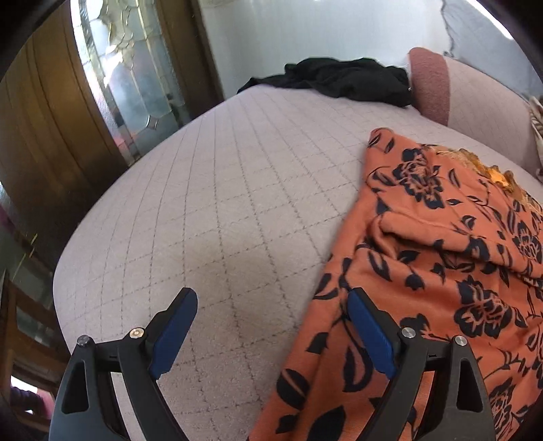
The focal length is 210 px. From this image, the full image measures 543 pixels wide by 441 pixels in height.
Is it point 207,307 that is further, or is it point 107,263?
point 107,263

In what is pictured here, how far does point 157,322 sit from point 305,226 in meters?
0.136

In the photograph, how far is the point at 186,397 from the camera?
0.100 m

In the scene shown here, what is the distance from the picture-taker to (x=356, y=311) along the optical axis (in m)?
0.096

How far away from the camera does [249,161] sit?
26.1 centimetres

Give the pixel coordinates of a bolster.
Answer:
(431,85)

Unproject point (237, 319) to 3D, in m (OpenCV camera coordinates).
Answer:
(-0.024, 0.059, 0.134)

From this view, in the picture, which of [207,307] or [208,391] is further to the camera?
[207,307]

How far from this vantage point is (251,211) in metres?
0.199

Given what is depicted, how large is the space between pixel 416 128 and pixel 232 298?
0.426 m

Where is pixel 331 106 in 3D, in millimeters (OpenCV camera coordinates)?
(127, -268, 365)

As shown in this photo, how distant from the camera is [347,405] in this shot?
0.268ft

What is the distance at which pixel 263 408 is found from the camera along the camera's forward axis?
0.297ft

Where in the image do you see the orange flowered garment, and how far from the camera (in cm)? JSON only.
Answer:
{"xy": [441, 271], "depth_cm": 12.0}

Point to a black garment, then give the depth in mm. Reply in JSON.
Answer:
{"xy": [346, 81], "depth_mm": 351}

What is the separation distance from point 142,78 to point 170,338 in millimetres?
828

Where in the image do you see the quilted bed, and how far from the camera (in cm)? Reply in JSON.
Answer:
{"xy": [210, 210], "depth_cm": 21.1}

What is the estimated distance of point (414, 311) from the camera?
0.355 feet

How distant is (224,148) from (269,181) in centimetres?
13.1

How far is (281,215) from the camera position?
19.0 centimetres

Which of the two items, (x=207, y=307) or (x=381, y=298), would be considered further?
(x=207, y=307)
